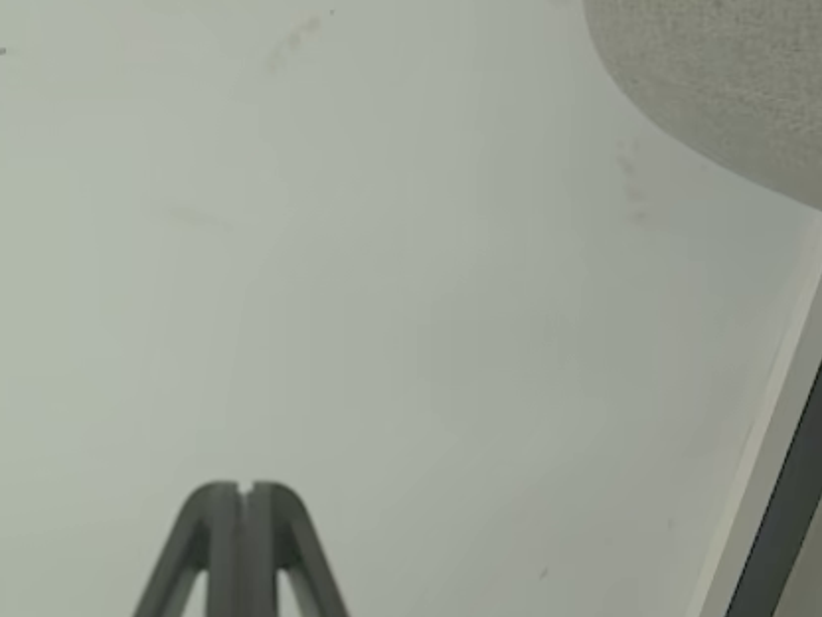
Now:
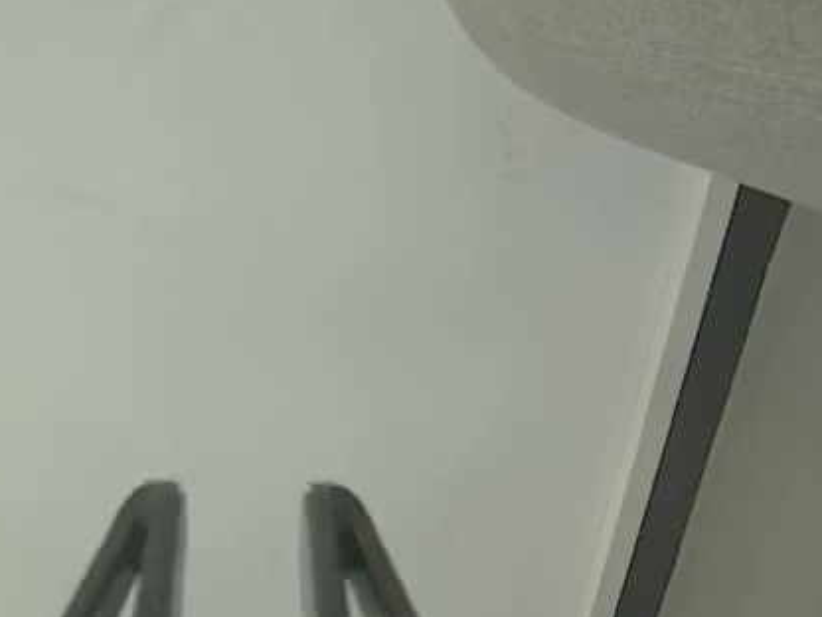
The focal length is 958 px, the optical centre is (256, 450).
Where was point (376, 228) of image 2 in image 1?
[486, 262]
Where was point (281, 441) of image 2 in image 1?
[374, 472]
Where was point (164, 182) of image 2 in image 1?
[276, 208]
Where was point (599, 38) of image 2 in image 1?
[777, 95]
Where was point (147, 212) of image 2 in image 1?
[257, 237]
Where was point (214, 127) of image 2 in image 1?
[330, 154]
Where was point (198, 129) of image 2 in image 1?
[314, 156]
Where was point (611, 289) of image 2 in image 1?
[724, 335]
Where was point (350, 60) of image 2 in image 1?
[473, 92]
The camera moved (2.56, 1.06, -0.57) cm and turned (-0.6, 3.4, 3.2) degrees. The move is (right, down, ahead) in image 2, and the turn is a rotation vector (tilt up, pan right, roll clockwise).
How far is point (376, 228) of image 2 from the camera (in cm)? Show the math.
Same point in image 1: (486, 262)
Lens distortion: small
Corrected for the turn = (486, 262) rotated by (0.6, -3.4, -3.2) degrees = (416, 243)
Parallax in x = 416 - 376 = 40 px
Pixels from centre = 416 - 256 = 160 px
Depth = (focal length * move right - pixels from centre * move ahead) / parallax = (958 * 2.56 - 160 * (-0.57)) / 40 = (2452.48 - (-91.2)) / 40 = 2543.68 / 40 = 63.6 cm
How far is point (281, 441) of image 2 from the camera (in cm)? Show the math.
Same point in image 1: (374, 472)
Lens distortion: small
Corrected for the turn = (374, 472) rotated by (0.6, -3.4, -3.2) degrees = (317, 457)
Parallax in x = 317 - 281 = 36 px
Pixels from centre = 317 - 256 = 61 px
Depth = (focal length * move right - pixels from centre * move ahead) / parallax = (958 * 2.56 - 61 * (-0.57)) / 36 = (2452.48 - (-34.77)) / 36 = 2487.25 / 36 = 69.1 cm
